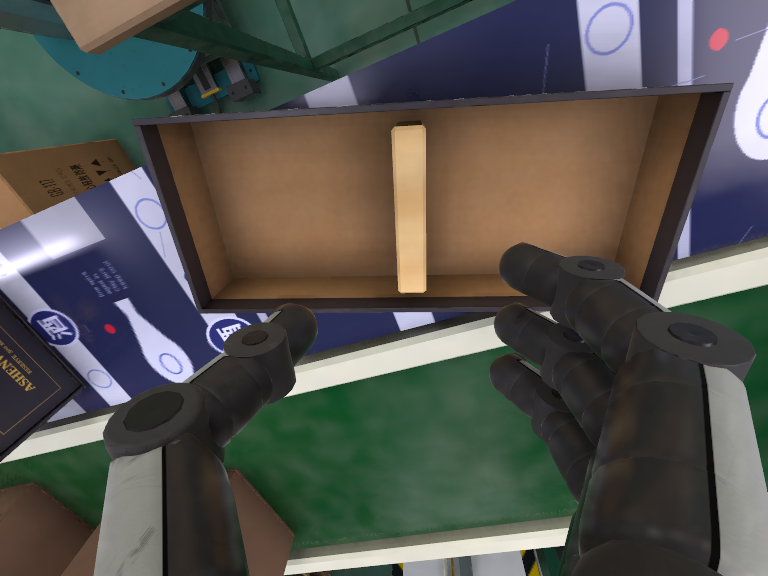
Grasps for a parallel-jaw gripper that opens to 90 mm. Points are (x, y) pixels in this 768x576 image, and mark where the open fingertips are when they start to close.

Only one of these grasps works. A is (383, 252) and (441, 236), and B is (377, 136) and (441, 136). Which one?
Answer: A

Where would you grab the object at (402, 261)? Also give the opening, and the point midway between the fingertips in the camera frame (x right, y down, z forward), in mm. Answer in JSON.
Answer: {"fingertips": [[381, 207], [440, 205]], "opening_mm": 42, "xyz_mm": [19, -59, 255]}

